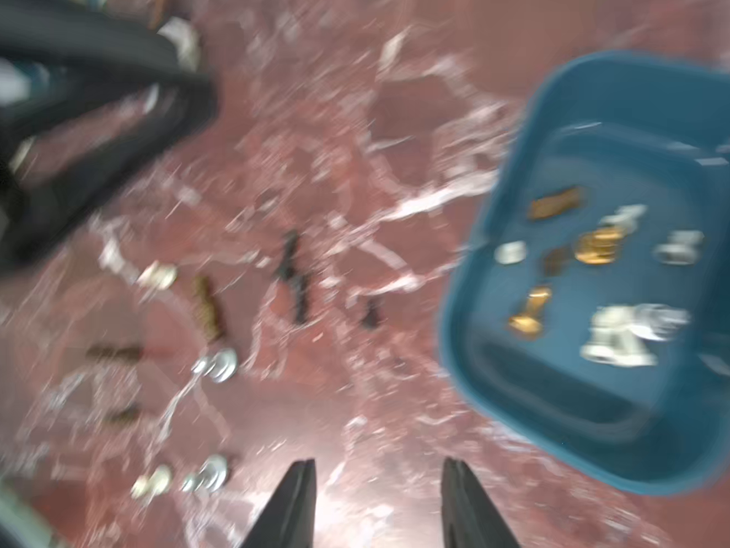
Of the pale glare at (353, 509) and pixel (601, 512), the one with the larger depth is the pale glare at (353, 509).
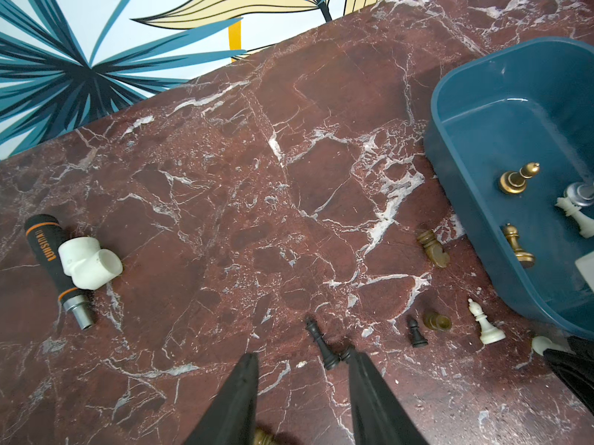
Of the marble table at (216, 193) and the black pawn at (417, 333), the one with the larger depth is the marble table.
